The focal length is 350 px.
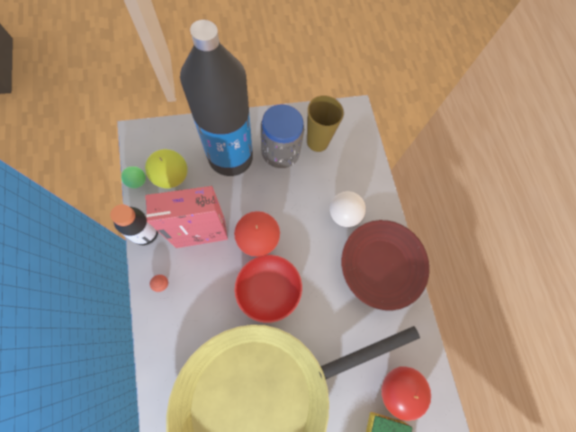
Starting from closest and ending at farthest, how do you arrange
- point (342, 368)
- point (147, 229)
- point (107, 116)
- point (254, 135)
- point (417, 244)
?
point (342, 368) → point (147, 229) → point (417, 244) → point (254, 135) → point (107, 116)

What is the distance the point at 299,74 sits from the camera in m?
1.821

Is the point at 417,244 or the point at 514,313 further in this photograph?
the point at 514,313

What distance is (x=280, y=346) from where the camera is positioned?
23.68 inches

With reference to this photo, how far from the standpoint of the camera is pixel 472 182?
0.821 meters

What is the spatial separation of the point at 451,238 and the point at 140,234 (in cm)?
78.0

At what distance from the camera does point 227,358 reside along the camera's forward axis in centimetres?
59.6

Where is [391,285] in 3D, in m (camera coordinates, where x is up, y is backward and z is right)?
(-0.131, -0.646, 0.194)

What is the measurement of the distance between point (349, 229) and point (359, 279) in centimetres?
9.8

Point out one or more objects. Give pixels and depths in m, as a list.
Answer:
- box [187,216]: 0.506 m
- bottle [218,101]: 0.478 m
- cup [325,116]: 0.689 m

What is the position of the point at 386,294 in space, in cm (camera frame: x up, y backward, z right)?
(-14.5, -63.7, 18.2)

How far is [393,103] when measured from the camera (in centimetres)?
180.2

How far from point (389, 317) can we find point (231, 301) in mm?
284

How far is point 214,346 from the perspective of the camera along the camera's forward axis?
22.78 inches

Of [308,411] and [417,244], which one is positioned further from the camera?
[417,244]

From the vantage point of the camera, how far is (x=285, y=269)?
0.636 m

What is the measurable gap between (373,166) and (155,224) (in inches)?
17.21

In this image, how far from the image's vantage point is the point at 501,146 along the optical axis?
704mm
